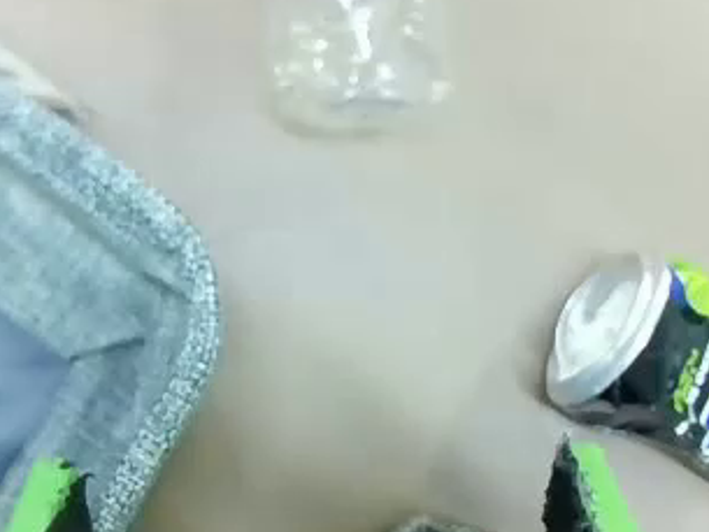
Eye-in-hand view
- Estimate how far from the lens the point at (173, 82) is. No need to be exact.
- 27 cm.
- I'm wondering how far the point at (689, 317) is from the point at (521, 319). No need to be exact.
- 6 cm.
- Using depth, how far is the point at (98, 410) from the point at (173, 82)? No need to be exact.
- 11 cm.
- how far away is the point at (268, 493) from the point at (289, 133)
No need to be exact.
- 12 cm.
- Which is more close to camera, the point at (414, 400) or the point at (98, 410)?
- The point at (98, 410).
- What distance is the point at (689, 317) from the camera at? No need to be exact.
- 24 cm.
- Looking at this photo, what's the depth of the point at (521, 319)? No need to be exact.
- 29 cm.
